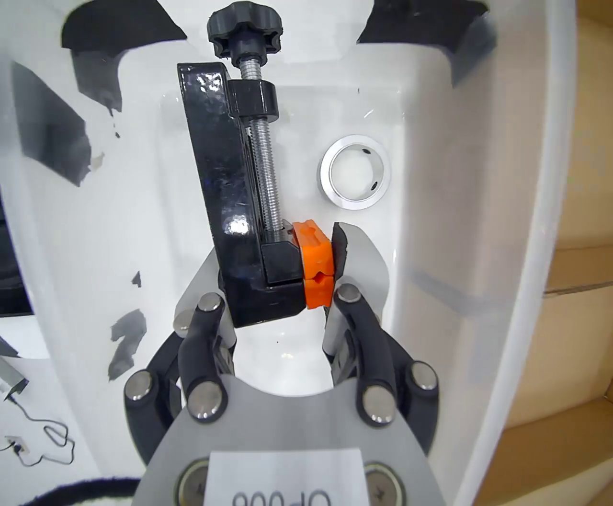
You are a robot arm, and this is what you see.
distance from camera to the black C-clamp near (216, 191):
8.8 cm
extra depth of the surface at (147, 157) over the surface at (429, 417):
9.7 cm
the surface at (340, 44) depth from viewpoint:
14.7 cm
camera range to the surface at (423, 24):
9.4 cm
range to the surface at (347, 333):
8.2 cm
the surface at (171, 264) depth estimate:
17.4 cm
